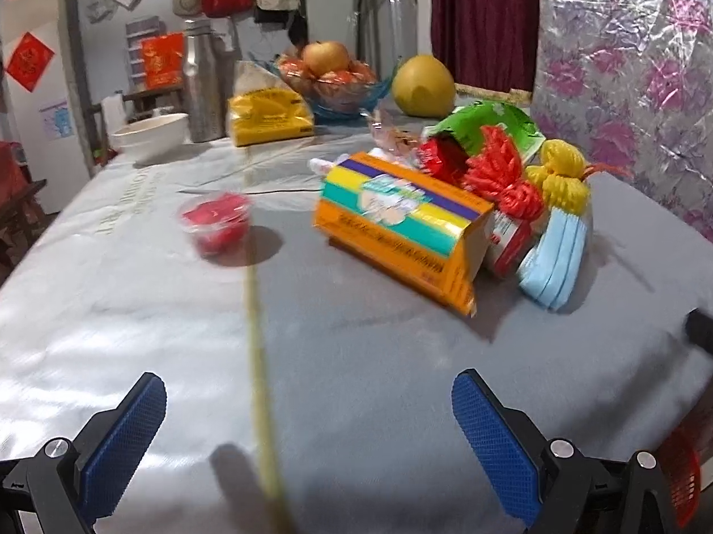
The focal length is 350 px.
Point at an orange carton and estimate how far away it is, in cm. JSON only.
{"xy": [400, 225], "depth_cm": 18.1}
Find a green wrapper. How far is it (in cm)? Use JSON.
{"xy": [485, 118], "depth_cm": 23.2}
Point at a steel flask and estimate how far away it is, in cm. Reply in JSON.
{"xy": [202, 84], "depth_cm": 48.1}
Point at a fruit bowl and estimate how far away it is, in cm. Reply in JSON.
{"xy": [332, 78], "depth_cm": 52.0}
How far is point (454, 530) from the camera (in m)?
0.093
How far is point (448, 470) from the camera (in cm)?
11.5
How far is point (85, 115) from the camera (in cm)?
189.0
